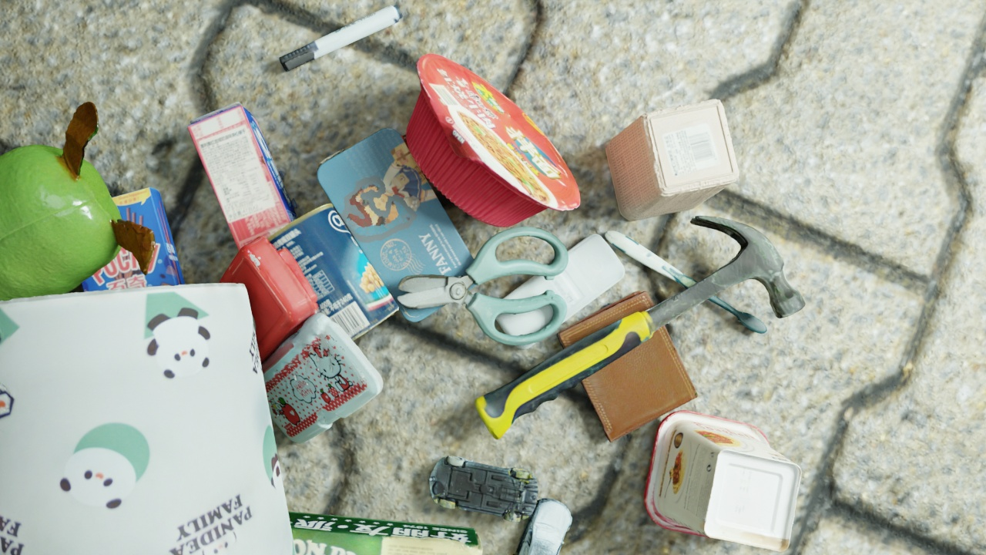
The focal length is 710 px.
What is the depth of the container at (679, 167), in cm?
67.7
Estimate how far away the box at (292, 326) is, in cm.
60.6
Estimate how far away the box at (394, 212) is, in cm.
66.4
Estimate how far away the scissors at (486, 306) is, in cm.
65.1
